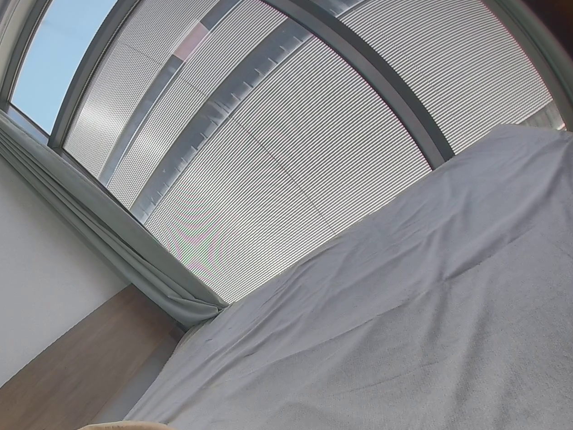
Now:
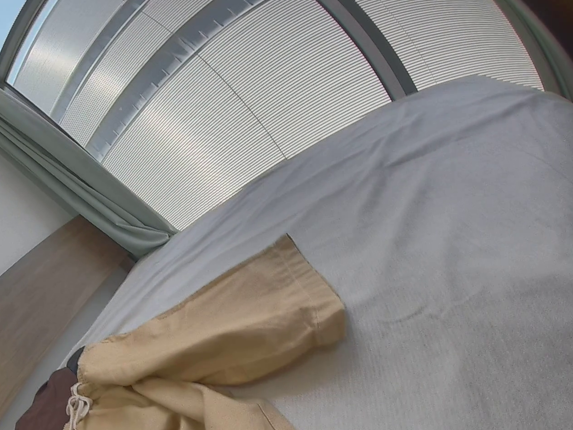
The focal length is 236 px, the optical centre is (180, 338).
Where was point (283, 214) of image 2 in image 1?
[345, 322]
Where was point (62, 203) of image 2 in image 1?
[116, 272]
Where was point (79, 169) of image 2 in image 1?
[134, 242]
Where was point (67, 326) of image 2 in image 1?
[118, 394]
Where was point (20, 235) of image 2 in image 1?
[76, 301]
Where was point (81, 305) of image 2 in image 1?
[131, 374]
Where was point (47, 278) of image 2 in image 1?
[100, 345]
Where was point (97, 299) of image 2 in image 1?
[147, 367]
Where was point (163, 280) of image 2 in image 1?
[221, 371]
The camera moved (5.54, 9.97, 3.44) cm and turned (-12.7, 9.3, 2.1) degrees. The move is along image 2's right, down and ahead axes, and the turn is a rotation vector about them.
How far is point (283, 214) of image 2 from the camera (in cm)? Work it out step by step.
In image 1: (345, 322)
Lens distortion: too large to triangulate
Estimated depth: about 39.4 cm
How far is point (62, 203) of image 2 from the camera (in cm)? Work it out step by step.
In image 1: (116, 272)
Lens distortion: too large to triangulate
Estimated depth: about 121.5 cm
